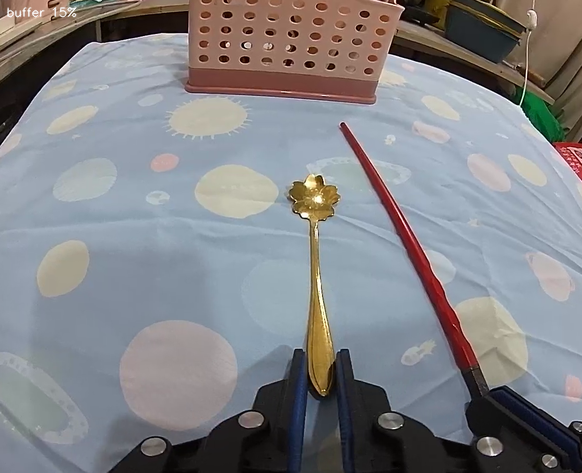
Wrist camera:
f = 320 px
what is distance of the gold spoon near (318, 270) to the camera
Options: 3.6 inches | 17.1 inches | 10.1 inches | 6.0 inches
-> 6.0 inches
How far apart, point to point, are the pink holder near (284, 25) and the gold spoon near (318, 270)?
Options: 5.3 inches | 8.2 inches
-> 8.2 inches
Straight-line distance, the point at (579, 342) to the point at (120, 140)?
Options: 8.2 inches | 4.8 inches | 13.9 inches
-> 13.9 inches
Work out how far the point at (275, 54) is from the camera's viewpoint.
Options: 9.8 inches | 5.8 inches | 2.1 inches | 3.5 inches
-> 9.8 inches
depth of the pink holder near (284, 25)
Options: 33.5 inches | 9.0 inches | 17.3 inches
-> 9.0 inches
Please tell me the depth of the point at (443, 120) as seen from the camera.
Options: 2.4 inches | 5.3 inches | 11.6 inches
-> 11.6 inches
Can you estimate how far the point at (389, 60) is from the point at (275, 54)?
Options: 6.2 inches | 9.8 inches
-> 9.8 inches
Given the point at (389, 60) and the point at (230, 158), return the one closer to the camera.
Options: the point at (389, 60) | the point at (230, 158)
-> the point at (230, 158)
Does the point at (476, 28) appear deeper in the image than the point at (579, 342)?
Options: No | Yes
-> Yes
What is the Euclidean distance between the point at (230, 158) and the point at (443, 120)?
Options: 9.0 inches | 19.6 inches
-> 9.0 inches
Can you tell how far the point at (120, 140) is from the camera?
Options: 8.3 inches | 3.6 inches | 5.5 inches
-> 8.3 inches
